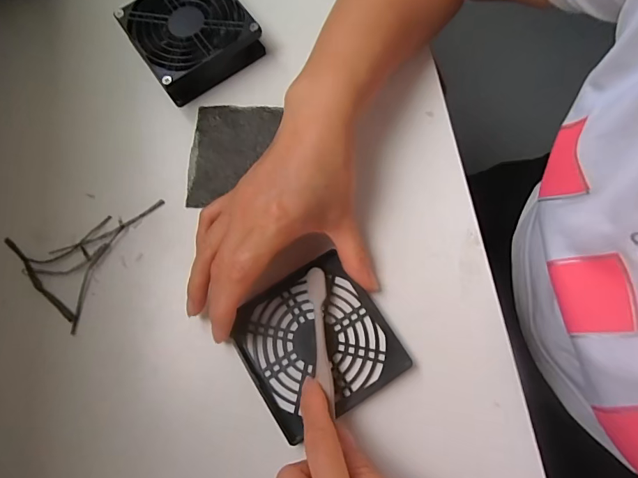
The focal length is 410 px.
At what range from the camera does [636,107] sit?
22.7cm

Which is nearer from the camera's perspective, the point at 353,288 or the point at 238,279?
the point at 238,279

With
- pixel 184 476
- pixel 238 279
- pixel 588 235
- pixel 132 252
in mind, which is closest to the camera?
pixel 238 279

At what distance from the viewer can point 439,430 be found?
10.75 inches

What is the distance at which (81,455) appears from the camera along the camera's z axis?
0.54 metres

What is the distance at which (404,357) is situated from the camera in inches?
11.05

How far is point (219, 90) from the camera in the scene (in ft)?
1.13

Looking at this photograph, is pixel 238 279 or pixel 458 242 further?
pixel 458 242

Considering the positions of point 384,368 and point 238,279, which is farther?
point 384,368

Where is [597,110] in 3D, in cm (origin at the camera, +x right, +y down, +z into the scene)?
(17.2, -8.0, 25.9)

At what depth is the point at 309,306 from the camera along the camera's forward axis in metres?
0.29

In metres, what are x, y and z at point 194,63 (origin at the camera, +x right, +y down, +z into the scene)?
(-0.099, -0.140, 0.322)

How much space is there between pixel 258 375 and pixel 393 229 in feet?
0.48

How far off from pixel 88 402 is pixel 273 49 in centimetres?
55.6

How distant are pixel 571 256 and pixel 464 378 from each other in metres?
0.12

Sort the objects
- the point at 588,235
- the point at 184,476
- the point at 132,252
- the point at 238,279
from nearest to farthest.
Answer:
the point at 238,279 < the point at 588,235 < the point at 132,252 < the point at 184,476

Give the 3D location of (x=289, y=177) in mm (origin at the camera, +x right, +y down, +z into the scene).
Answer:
(-19, -39, 258)

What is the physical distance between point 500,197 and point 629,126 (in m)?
0.29

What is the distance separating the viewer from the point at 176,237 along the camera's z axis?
1.026 feet

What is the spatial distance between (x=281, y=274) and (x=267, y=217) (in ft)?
0.19

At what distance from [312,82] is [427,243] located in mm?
143

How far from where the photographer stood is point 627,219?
25.3 centimetres

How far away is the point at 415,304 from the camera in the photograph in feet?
0.97
